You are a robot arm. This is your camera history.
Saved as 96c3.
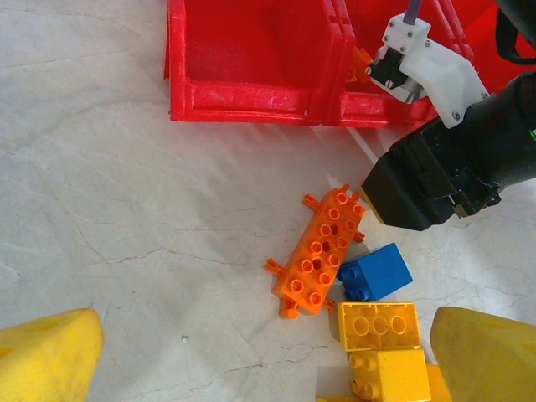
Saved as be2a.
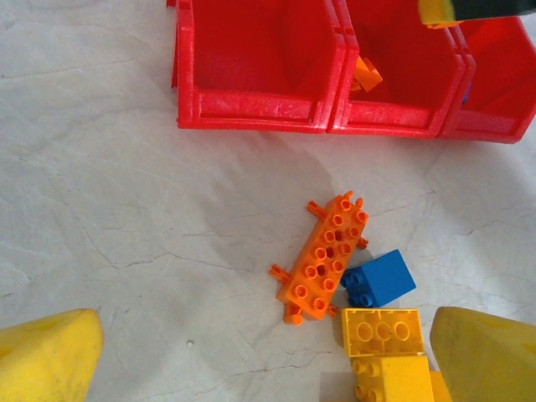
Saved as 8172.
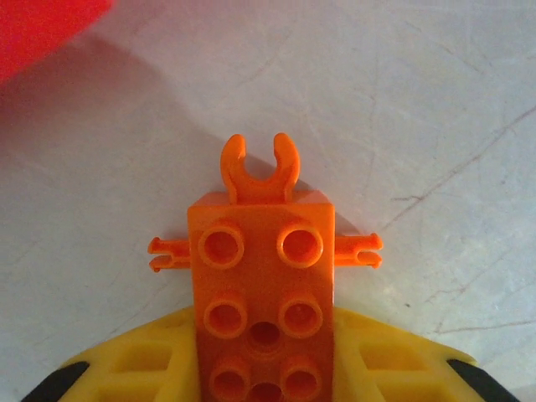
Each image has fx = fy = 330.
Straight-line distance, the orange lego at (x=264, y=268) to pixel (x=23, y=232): 7.4 centimeters.
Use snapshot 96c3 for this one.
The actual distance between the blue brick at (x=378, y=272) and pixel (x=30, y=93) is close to 27.8 centimeters.
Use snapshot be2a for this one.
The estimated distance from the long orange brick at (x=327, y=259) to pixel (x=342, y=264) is 1.2 centimeters.
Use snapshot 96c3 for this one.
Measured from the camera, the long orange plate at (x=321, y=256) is 24.1 centimeters away.
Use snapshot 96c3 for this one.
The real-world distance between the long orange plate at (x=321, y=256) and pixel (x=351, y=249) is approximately 4.3 centimeters.
